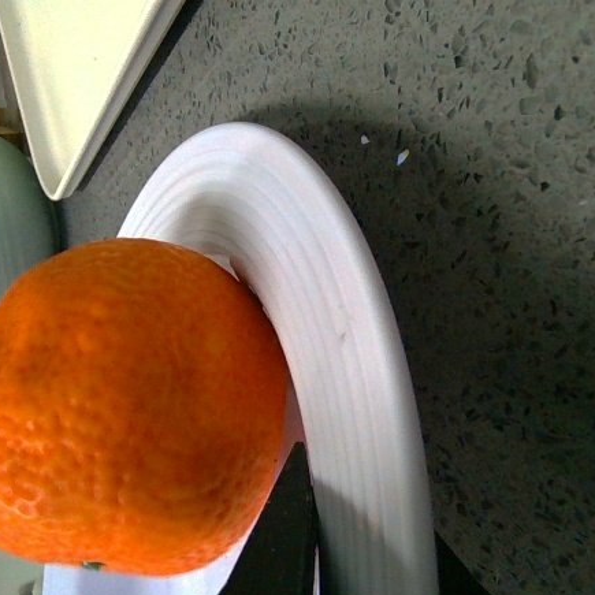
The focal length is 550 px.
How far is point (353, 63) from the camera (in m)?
0.114
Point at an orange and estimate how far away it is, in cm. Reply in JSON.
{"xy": [119, 416], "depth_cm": 8.8}
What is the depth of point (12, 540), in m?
0.093
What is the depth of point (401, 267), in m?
0.112
